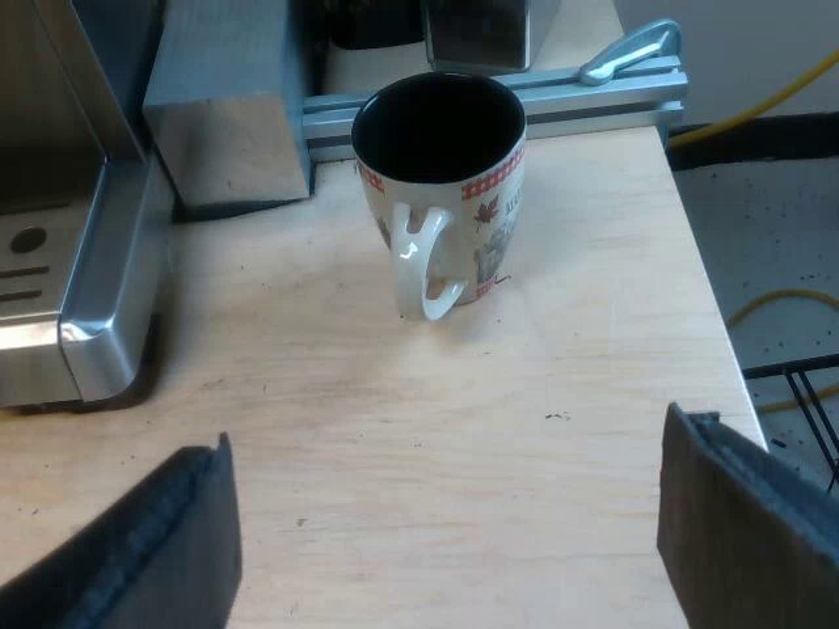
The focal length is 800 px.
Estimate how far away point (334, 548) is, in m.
0.360
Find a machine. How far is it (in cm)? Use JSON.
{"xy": [80, 302], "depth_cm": 39.3}
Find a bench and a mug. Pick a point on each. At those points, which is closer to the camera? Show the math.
Bench: at (525, 395), depth: about 40.2 cm
Mug: at (441, 197), depth: about 35.8 cm
Compare the depths: 35.8 < 40.2
Closer: mug
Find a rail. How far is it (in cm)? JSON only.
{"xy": [577, 98], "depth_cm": 49.8}
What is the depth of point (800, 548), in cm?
7.8
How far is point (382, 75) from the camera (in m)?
0.578
